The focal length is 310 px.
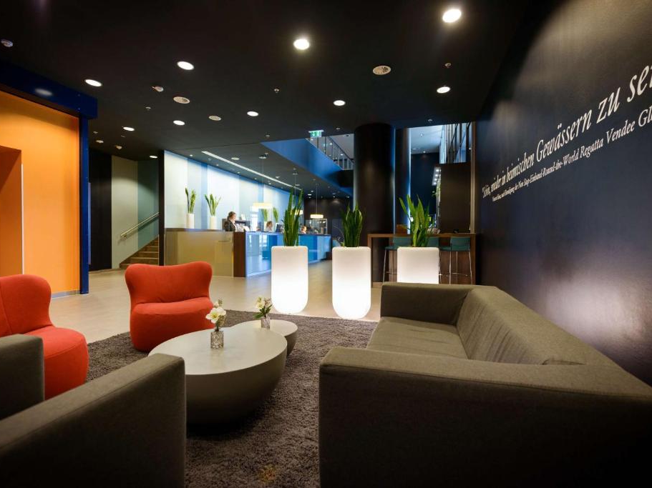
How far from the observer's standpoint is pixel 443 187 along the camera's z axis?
266 inches

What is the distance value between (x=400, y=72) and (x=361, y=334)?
3.64m

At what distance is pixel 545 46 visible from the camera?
2.69 meters

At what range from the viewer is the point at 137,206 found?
9670 mm

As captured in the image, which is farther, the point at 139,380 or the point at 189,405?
the point at 189,405

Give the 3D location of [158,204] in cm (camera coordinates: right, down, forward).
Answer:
(-501, -118, 942)

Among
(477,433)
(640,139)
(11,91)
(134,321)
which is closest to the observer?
(477,433)

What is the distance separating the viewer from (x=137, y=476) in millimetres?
845

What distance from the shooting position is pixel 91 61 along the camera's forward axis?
424 cm

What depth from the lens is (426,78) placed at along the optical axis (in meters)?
4.53

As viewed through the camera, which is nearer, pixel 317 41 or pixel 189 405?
pixel 189 405

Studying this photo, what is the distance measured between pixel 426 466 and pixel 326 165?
12941 mm

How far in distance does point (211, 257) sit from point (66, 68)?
4891 mm

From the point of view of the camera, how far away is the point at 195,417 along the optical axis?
1599mm

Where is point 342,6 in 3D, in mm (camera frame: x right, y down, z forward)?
(173, -2429, 3166)

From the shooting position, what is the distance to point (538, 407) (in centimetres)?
75

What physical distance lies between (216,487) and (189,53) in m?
4.59

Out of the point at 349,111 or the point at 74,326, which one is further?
the point at 349,111

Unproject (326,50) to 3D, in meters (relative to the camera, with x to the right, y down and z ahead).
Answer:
(0.02, -2.44, 3.91)

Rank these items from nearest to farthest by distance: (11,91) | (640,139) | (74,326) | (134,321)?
(640,139) < (134,321) < (74,326) < (11,91)

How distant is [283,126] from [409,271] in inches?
176

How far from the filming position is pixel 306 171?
11.3 meters

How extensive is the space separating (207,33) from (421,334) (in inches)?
156
